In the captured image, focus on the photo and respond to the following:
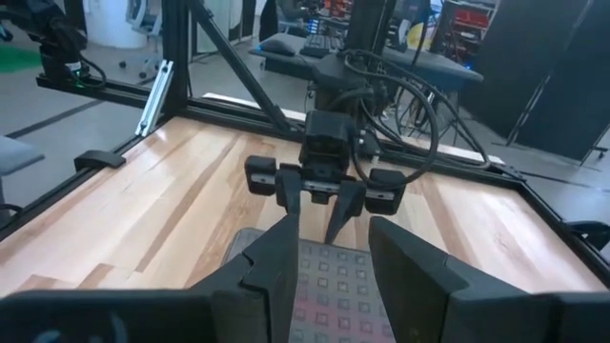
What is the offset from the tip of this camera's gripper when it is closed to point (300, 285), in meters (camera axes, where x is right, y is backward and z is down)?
(-0.015, -0.141, 0.071)

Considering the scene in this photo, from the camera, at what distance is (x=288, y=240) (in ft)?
0.27

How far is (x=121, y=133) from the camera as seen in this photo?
54.3 centimetres

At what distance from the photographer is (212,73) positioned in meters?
3.53

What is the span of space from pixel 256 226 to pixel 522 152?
168.28 inches

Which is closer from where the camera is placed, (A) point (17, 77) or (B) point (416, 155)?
(B) point (416, 155)

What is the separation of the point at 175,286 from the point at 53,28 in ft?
1.89

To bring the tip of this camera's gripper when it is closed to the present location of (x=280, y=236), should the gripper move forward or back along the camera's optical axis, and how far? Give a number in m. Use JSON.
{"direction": "back", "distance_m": 0.024}

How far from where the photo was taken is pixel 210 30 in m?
0.56

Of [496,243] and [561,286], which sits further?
[496,243]

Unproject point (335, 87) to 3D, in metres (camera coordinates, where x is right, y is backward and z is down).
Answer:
(0.034, -0.354, -0.100)

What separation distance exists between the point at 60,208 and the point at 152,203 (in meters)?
0.10

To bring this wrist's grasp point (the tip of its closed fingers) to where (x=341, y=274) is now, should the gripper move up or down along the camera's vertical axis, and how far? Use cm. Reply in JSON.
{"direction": "down", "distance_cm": 6.8}

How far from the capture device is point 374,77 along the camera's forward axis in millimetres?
370

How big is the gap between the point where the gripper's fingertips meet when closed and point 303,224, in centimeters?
31.0

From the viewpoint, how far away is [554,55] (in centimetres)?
320.5

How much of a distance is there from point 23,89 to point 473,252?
3363 millimetres

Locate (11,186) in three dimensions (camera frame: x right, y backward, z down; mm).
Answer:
(-355, -370, 14)

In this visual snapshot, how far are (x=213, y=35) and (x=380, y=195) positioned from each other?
16.77 inches

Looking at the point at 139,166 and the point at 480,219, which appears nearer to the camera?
the point at 139,166

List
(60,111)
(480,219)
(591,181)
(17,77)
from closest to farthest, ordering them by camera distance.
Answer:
1. (480,219)
2. (60,111)
3. (17,77)
4. (591,181)

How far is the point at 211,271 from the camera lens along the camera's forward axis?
0.32 meters

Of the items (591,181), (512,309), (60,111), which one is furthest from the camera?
(591,181)

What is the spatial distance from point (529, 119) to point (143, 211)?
429.5 centimetres

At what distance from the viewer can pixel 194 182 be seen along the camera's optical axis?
449 mm

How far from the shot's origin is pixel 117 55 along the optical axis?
3.74 meters

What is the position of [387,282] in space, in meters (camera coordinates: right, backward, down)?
(0.023, -0.088, 0.031)
